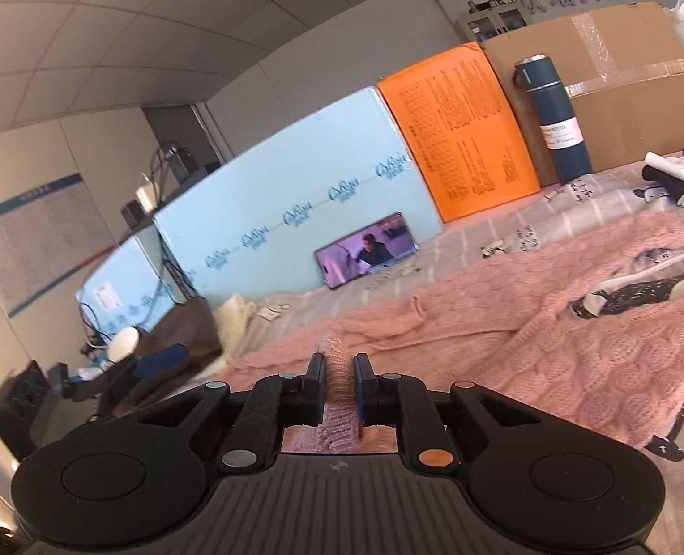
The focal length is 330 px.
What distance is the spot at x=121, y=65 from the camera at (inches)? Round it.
74
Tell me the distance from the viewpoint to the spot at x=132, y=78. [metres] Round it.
2.20
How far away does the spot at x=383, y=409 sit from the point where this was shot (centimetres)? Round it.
9
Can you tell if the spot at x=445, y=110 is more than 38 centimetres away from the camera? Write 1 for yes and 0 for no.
1
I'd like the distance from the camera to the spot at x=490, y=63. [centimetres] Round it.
43
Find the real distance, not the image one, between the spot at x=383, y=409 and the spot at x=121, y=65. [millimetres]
3142
